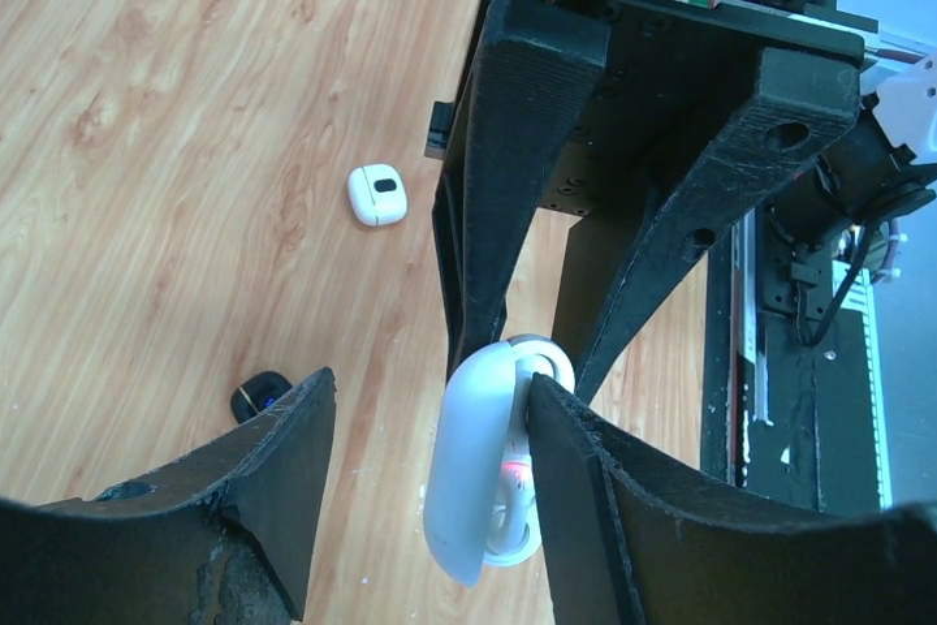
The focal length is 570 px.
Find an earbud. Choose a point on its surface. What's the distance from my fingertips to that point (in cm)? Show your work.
Where the fingertips would meet: at (430, 384), depth ≈ 14.9 cm
Earbud: at (480, 491), depth ≈ 13.9 cm
Ahead = object depth - fingertip depth = 13.9 - 14.9 = -1.0 cm
Right of the fingertips ≈ 1.3 cm
Down from the fingertips ≈ 2.5 cm
Distance = √(ahead² + right² + down²) = √((-1.0)² + 1.3² + 2.5²) = 3.0 cm
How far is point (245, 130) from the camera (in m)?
0.489
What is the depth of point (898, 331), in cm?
51.7
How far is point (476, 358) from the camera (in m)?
0.143
